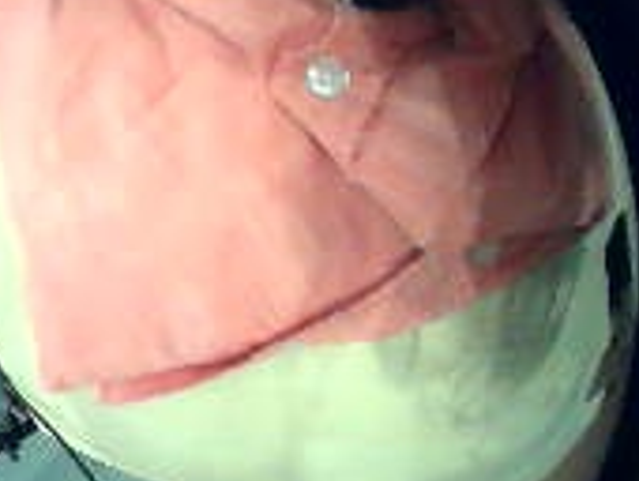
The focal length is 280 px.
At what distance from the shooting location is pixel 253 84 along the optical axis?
0.084 m

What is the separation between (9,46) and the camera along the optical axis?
6.5 centimetres

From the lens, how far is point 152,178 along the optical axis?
0.291ft

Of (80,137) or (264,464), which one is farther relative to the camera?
(264,464)

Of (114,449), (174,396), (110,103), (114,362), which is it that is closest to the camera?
(110,103)

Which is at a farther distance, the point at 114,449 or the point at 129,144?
the point at 114,449

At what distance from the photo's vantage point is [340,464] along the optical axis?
0.513ft

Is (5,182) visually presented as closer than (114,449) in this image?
Yes

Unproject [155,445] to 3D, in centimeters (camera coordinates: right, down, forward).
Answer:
(-10.5, 16.5, 16.4)

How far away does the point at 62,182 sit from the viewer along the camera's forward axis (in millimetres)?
86

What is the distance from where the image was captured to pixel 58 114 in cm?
8.0

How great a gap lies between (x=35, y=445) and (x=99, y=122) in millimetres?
2245

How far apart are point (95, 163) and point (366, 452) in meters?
0.206

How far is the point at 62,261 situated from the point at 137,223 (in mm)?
54

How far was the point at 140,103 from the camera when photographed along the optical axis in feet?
0.265

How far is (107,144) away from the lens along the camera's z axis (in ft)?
0.279

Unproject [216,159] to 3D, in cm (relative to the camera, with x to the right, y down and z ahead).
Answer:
(-3.1, -2.7, 8.8)

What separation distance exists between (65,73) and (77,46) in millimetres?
13

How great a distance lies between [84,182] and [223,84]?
0.070 metres

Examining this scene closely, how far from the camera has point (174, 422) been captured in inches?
5.91

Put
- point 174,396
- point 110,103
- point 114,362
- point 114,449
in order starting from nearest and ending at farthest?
point 110,103
point 114,362
point 174,396
point 114,449

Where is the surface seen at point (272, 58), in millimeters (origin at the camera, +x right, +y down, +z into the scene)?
(-8, -56, 84)

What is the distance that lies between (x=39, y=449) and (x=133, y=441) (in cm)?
199.7
